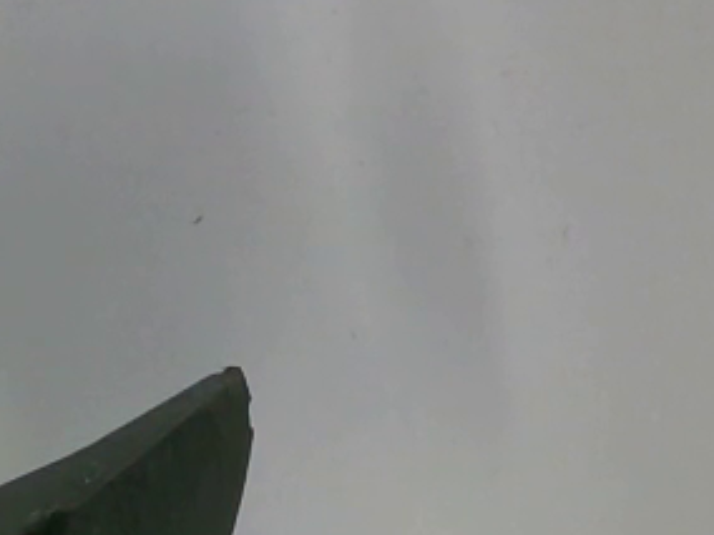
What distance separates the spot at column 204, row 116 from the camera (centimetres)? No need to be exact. 29 cm from the camera.
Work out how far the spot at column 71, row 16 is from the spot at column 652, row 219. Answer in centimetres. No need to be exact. That's roughly 18 cm.
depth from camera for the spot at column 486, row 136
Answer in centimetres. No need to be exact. That's 30 cm.
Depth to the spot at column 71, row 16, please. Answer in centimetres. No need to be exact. Somewhere near 29 cm.
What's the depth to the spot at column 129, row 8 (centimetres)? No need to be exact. That's 29 cm.
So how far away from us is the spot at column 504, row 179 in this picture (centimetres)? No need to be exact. Its depth is about 30 cm.
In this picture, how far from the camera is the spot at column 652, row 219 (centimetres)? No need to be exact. Maybe 31 cm.
